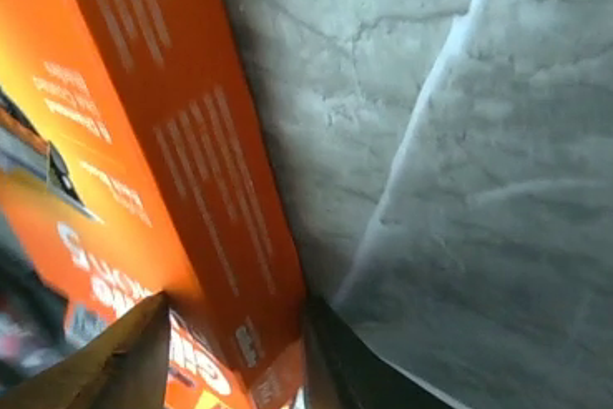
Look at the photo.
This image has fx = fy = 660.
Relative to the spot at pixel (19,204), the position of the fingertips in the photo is lower.
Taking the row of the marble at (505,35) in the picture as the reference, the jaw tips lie below it.
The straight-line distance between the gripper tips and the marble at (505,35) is 9.2 cm.
